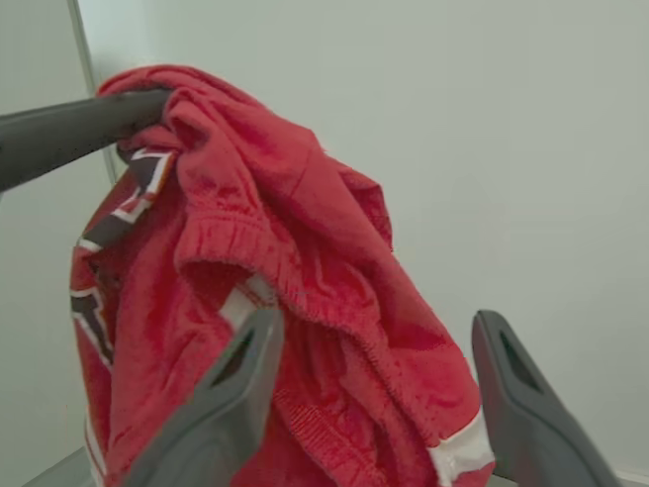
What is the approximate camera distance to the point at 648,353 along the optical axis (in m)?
0.568

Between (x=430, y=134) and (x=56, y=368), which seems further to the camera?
(x=56, y=368)

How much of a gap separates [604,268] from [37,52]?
75.8 cm

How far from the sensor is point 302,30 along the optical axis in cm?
74.1

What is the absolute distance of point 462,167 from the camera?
2.137ft

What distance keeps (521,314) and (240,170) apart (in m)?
0.582

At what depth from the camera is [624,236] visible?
1.809 feet

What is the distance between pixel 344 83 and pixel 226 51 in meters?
0.233

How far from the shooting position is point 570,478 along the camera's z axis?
63 millimetres

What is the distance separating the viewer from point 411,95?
0.668 m

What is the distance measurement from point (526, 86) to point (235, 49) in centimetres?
46.9

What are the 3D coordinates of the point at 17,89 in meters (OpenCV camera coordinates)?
(-0.381, -0.189, 0.659)

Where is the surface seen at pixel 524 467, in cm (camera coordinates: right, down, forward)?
(3.2, 3.6, 7.2)

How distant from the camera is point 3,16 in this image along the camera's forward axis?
641 mm

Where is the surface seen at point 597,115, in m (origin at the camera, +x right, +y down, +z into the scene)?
(0.311, -0.149, 0.539)

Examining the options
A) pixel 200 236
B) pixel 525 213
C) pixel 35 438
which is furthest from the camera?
pixel 35 438

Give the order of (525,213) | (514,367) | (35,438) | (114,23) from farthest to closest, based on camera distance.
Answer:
(114,23)
(35,438)
(525,213)
(514,367)

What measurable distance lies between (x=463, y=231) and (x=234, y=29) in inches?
18.85

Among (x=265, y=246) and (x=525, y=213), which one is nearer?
(x=265, y=246)

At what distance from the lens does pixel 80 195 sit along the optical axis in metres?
0.847

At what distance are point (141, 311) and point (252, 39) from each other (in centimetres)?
70.2

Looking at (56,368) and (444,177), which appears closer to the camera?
(444,177)

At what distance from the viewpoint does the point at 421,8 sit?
2.057ft
